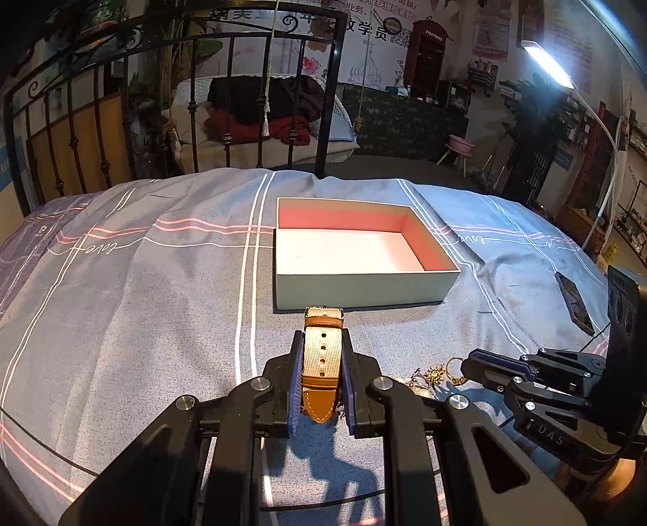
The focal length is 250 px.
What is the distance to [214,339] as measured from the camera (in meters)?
0.195

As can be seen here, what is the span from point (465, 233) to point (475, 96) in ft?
11.068

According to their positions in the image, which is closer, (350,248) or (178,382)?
(178,382)

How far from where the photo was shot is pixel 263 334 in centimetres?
21.3

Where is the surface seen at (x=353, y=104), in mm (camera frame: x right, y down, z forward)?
(289, -1588, 1944)

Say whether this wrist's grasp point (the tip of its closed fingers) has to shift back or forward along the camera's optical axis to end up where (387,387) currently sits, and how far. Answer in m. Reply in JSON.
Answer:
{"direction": "back", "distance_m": 0.054}

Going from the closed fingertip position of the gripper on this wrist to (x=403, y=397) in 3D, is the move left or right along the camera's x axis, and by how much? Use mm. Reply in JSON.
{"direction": "right", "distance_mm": 27}

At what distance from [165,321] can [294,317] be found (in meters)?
0.127

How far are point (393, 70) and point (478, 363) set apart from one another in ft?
10.471

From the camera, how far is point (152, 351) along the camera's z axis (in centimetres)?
17.3

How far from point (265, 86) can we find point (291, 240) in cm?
62.0

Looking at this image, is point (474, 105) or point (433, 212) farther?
point (474, 105)

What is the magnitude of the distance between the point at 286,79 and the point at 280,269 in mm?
1679

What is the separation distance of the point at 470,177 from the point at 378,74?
64.90 inches

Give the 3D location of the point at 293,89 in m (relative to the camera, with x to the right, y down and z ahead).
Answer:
(-0.189, -1.168, 1.266)

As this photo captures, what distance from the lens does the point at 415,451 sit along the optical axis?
0.156ft

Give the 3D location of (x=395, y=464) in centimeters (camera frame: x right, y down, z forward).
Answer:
(1.8, 4.6, 4.5)

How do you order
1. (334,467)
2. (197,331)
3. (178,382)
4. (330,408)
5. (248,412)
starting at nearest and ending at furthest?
(248,412) < (330,408) < (334,467) < (178,382) < (197,331)

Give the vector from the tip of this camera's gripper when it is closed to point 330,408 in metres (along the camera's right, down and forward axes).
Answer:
(0.004, 0.025, -0.033)

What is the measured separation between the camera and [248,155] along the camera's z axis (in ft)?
3.763

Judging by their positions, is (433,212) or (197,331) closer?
(197,331)

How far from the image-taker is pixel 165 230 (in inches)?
11.55

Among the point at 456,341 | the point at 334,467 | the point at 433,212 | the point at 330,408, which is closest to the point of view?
the point at 330,408

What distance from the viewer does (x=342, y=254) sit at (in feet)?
1.053

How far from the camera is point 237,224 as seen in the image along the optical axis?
337 mm

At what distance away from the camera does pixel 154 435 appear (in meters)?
0.047

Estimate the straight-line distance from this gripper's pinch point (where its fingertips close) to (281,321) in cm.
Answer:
10.7
